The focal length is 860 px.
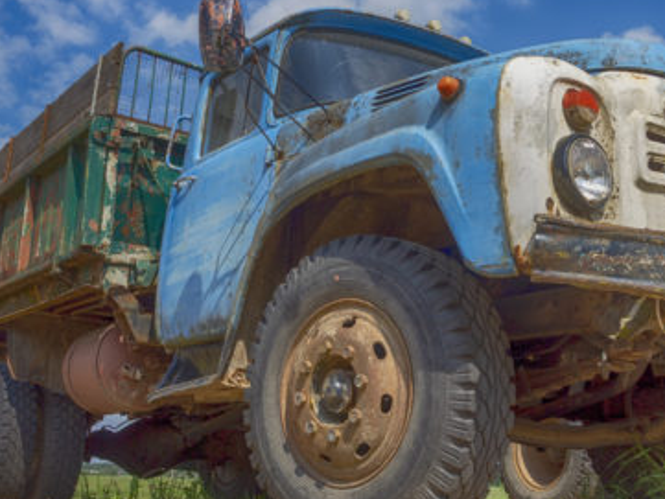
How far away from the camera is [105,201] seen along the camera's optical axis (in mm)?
5498

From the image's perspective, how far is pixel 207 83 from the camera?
210 inches

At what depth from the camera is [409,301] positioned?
3.12 m

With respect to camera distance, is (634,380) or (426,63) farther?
(426,63)

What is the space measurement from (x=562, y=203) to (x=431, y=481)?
1034mm

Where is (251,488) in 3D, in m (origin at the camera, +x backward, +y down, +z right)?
(-6.97, 1.95, -0.66)

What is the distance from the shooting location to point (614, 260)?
272cm

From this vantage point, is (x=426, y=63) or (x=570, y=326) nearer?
(x=570, y=326)

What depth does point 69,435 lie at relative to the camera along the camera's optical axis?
6644 mm

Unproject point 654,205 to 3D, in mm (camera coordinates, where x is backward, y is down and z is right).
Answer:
(-3038, -156, 1142)

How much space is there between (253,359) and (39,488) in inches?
139

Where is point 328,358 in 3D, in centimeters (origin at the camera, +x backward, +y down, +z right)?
(-338, 43, -1)

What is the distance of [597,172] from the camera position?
2.92m

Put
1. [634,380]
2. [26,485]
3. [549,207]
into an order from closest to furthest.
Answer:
1. [549,207]
2. [634,380]
3. [26,485]

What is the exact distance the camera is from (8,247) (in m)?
6.73

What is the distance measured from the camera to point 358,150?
343 cm

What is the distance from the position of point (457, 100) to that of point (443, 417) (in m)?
1.13

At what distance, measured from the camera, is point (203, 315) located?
4.51 meters

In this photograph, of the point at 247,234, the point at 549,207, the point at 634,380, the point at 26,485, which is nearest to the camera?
the point at 549,207

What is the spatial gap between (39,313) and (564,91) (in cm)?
475

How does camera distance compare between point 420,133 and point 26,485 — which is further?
point 26,485

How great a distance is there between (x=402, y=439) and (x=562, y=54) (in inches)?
66.8

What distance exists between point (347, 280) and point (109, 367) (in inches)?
110
